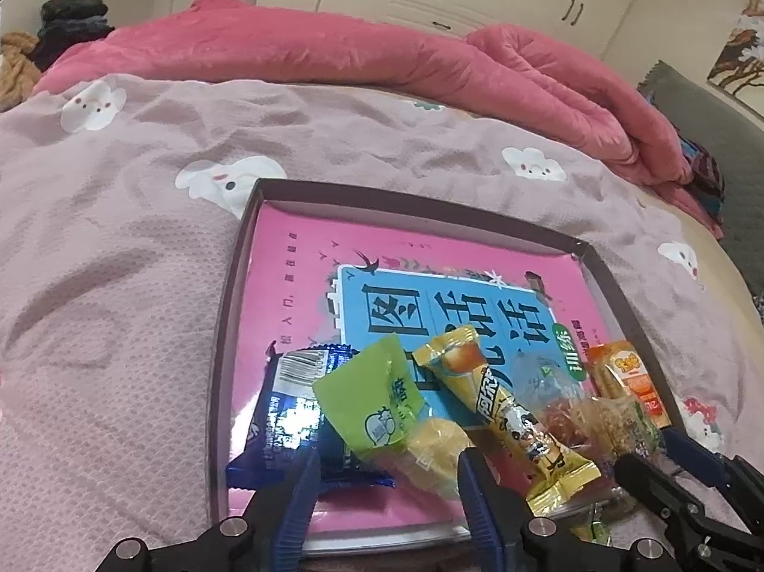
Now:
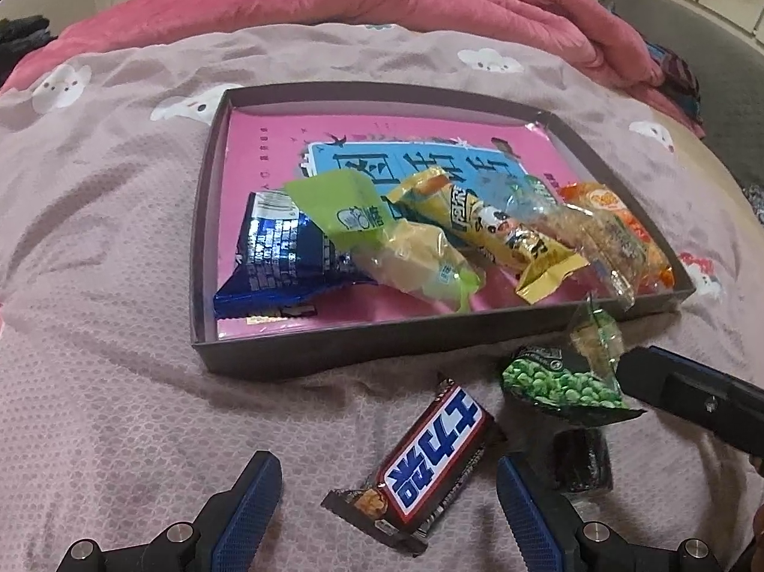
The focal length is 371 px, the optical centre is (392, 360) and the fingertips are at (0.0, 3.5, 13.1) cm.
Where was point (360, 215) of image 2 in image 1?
[388, 419]
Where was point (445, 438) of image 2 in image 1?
out of view
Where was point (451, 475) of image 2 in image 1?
out of view
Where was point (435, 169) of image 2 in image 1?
[467, 329]
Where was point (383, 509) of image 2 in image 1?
out of view
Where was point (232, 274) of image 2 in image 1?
[247, 446]
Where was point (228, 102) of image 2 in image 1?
[260, 194]
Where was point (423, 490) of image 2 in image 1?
out of view
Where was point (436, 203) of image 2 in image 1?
[464, 385]
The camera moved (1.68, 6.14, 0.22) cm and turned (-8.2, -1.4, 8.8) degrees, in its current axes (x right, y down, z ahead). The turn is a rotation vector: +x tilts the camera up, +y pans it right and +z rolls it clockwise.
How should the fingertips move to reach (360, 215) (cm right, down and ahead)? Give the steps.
Same point in image 1: (388, 419)
Lens distortion: small
Without the rotation = (388, 419) rotated by (8.2, 1.4, -8.8) degrees = (402, 365)
Shift in y = 365 - 215 = 150 px
Pixels from centre = 365 - 360 = 5 px
Depth = (focal length * move down - pixels from centre * move ahead) / shift = (371 * 6.14 - 5 * 0.22) / 150 = (2277.94 - 1.1) / 150 = 2276.84 / 150 = 15.2 cm
Right of the camera: about -1.4 cm
Down from the camera: about -6.3 cm
From the fingertips = (right, down, depth) - fingertips = (-1.4, -6.3, 15.2) - (0.0, 3.5, 13.1) = (-1.4, -9.8, 2.1) cm
Between the fingers? no
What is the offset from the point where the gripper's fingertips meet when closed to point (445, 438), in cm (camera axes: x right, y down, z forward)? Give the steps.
Same point in image 1: out of view, so can't triangulate
Depth by eye: about 13.2 cm
Right of the camera = (x - centre x) * depth / focal length = (445 - 392) * 13.2 / 371 = 1.9 cm
Down from the camera = (y - centre y) * depth / focal length = (438 - 360) * 13.2 / 371 = 2.8 cm
From the fingertips = (right, down, depth) - fingertips = (1.9, 2.8, 13.2) - (0.0, 3.5, 13.1) = (1.9, -0.7, 0.1) cm
Between the fingers? yes
